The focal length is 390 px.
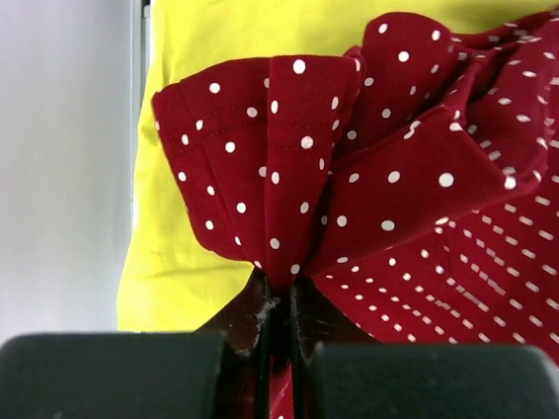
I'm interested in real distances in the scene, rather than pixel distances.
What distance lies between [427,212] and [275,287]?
0.051 metres

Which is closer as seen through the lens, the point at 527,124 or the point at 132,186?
the point at 527,124

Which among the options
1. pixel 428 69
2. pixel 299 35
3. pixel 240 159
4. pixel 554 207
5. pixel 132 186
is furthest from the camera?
pixel 132 186

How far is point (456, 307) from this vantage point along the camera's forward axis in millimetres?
214

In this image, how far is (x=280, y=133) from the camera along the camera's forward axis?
4.46 inches

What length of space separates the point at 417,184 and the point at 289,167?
0.039 meters

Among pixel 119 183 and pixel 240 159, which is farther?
pixel 119 183

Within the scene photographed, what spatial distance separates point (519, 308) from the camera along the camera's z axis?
0.202 meters

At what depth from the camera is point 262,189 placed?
120 millimetres

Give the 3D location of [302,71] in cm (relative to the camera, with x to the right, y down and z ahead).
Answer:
(0.7, -4.0, 11.2)

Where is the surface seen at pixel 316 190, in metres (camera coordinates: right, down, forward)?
(0.011, -0.006, 0.115)

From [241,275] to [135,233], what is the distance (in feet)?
0.266

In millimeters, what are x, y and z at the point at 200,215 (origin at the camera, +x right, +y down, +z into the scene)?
(-26, 2, 128)

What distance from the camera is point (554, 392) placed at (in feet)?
0.105

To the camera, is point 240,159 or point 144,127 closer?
point 240,159

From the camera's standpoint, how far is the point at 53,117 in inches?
12.30

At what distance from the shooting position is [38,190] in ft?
1.004

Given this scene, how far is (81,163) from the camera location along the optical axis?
1.122ft

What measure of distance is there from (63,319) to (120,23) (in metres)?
0.276

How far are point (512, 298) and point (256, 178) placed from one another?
166mm

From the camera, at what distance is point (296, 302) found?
0.320 ft

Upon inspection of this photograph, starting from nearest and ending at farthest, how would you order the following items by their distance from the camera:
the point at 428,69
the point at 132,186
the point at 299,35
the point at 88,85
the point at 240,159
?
the point at 240,159 < the point at 428,69 < the point at 299,35 < the point at 88,85 < the point at 132,186

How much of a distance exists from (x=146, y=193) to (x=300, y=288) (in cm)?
19.9
